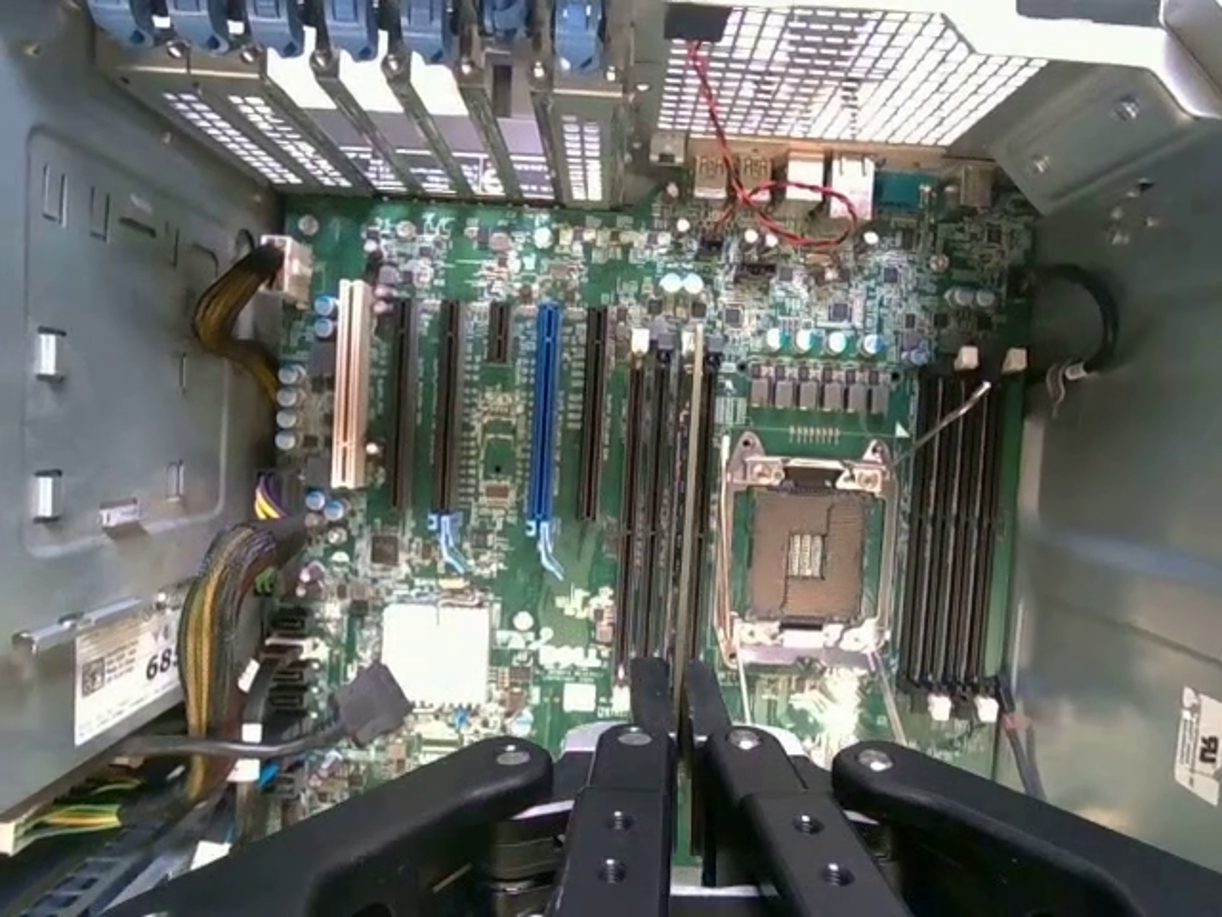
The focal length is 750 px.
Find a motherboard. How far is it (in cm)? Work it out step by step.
Position in the image: (583, 440)
Endpoints: (302, 505), (1016, 472)
Size in the image = sqrt((1016 - 302)^2 + (505 - 472)^2) = 715 px
Actual size ≈ 30.6 cm
Depth = focal length * actual size / size in the image = 750 * 30.6 / 715 = 32.1 cm
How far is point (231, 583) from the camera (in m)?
0.24
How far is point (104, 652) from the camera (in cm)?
22.9
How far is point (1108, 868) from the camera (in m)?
0.07
